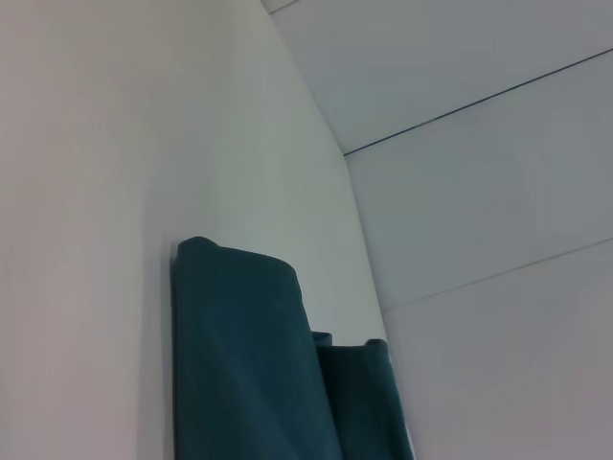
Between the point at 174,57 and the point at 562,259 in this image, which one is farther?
the point at 562,259

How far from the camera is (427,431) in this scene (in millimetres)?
895

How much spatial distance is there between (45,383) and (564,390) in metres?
0.791

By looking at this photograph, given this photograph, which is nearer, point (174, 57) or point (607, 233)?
point (174, 57)

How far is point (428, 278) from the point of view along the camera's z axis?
103.1cm

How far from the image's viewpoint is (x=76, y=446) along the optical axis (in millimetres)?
232

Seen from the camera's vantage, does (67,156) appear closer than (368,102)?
Yes

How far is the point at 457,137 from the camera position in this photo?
3.822 ft

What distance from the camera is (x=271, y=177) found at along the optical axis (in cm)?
64.4

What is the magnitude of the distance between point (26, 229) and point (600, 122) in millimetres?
1044

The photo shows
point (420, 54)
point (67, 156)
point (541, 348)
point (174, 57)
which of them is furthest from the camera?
point (420, 54)

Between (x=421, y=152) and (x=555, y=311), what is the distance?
426 mm

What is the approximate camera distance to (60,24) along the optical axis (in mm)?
332

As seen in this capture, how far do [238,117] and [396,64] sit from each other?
1.865 ft

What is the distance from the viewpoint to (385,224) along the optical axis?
1.135 m

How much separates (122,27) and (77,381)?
0.872ft

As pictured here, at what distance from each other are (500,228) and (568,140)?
0.207m

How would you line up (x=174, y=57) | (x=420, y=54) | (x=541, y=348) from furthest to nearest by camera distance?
(x=420, y=54) → (x=541, y=348) → (x=174, y=57)

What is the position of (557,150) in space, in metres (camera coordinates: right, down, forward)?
(0.460, -0.148, 1.050)

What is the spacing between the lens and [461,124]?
1.176 metres

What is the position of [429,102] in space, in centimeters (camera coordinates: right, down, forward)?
(25.9, -26.3, 117.0)

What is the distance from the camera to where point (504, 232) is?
1013 mm

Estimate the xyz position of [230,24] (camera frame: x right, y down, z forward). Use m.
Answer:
(-0.083, -0.252, 0.705)
